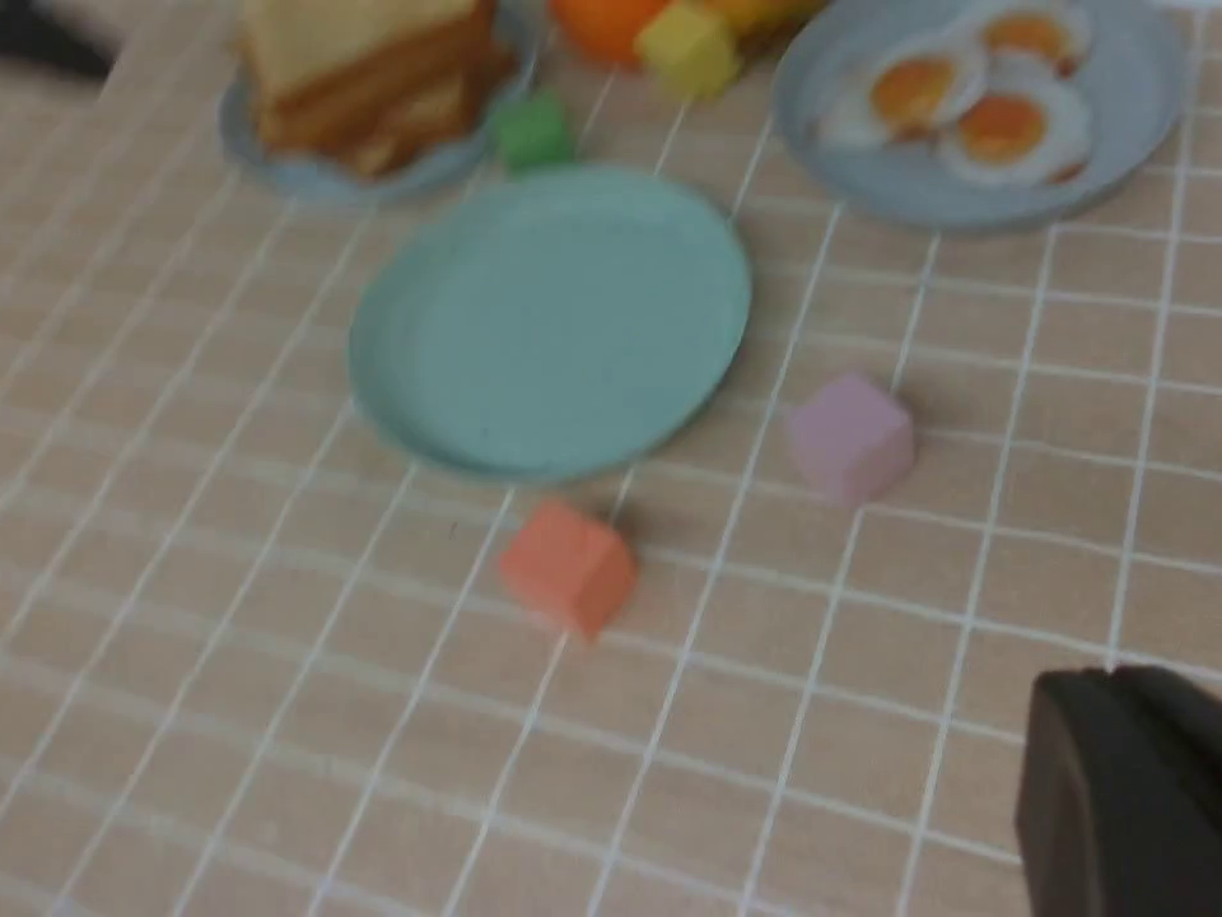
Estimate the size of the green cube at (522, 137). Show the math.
True size ≈ 3.7 cm
Edges: (496, 146), (566, 123)
Size in pixels = √((566 - 496)² + (146 - 123)²) = 74 px
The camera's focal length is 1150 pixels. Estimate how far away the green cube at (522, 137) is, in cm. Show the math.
Distance = focal length · true size / size in pixels = 1150 · 3.7 / 74 = 57.5 cm
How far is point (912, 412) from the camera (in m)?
0.48
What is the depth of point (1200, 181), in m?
0.51
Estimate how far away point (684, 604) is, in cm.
45.1
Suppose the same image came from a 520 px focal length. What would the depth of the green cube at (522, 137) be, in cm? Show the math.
Distance = focal length · true size / size in pixels = 520 · 3.7 / 74 = 26.0 cm
